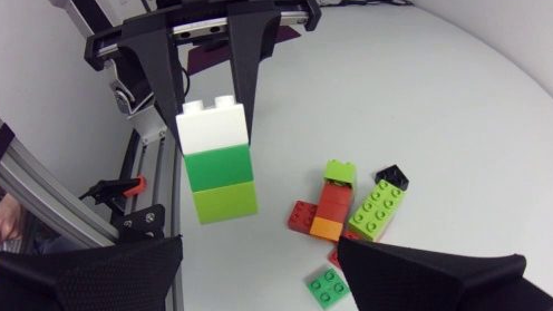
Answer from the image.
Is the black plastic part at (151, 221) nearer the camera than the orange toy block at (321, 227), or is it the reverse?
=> The orange toy block.
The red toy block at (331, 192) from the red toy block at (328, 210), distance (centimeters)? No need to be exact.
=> 2 cm.
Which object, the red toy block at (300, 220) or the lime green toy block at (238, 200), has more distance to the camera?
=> The red toy block.
